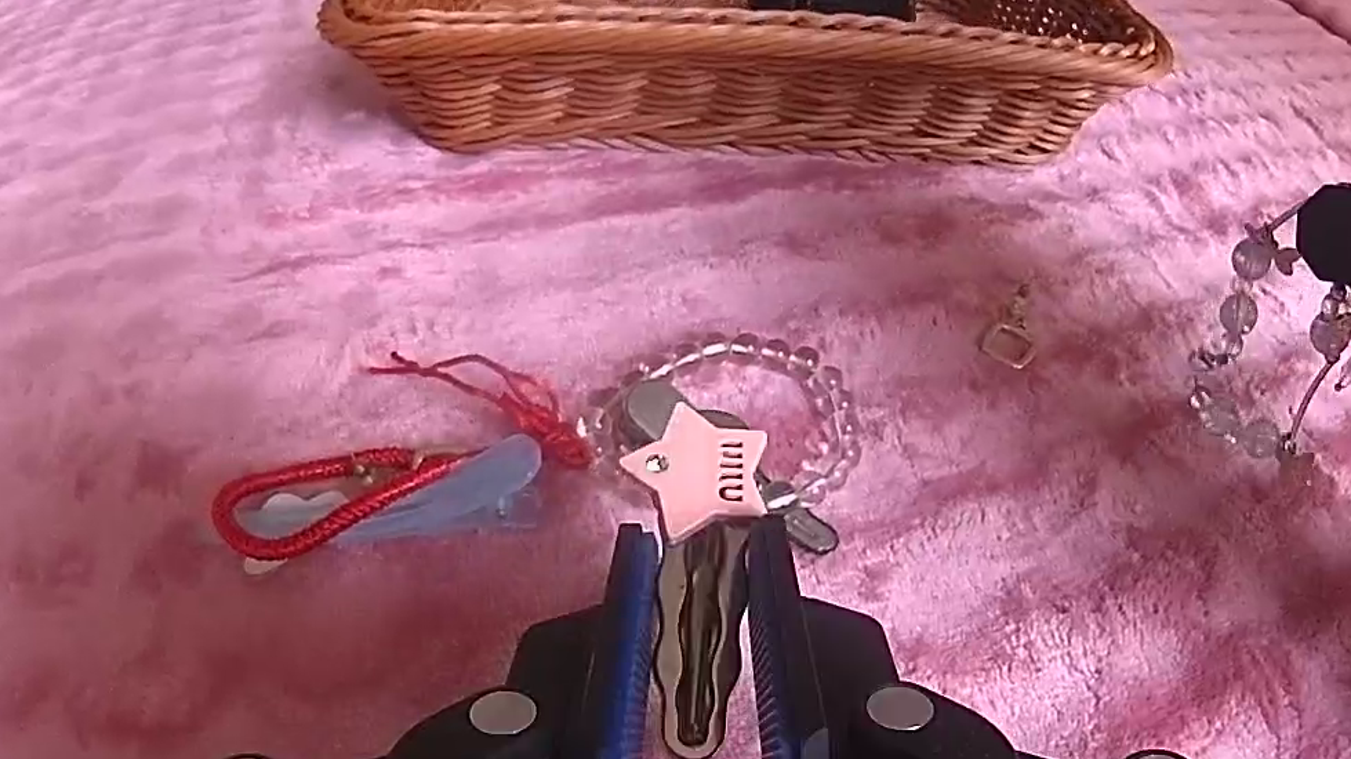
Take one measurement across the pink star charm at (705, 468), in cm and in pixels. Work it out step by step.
Physical span ≈ 2.0 cm
Edge pixels: (656, 500), (763, 432)
Apparent span = √((763 - 656)² + (500 - 432)²) = 127 px
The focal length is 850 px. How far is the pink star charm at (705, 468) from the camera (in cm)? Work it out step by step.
Depth = focal length × physical span / apparent span = 850 × 2.0 / 127 = 13.4 cm
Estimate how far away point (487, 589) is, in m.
0.157
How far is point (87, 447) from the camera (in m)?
0.172
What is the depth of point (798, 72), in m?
0.248
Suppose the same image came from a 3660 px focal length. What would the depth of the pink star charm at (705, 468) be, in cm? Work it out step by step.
Depth = focal length × physical span / apparent span = 3660 × 2.0 / 127 = 57.6 cm
